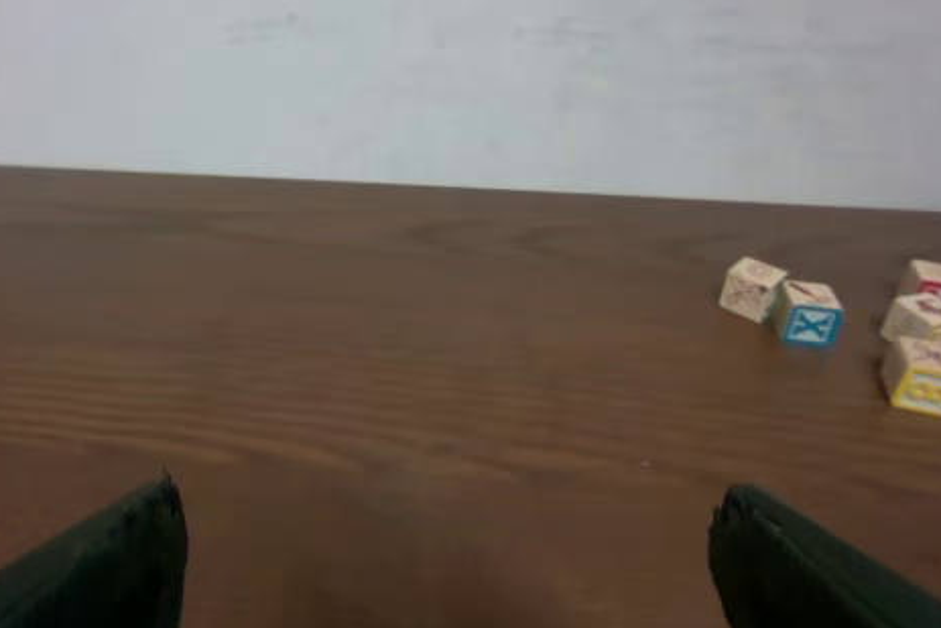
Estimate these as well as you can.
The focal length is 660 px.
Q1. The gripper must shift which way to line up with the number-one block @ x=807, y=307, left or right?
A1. The answer is right.

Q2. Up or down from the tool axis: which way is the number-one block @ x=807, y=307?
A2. In the tool frame, the vertical direction toward the number-one block @ x=807, y=307 is down.

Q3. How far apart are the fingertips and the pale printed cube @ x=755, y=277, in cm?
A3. The gap is 39.2 cm.

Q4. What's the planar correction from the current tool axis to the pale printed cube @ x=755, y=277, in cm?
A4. The gripper should go 20.1 cm right and 11.1 cm down.

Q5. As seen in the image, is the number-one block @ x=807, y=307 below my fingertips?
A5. No.

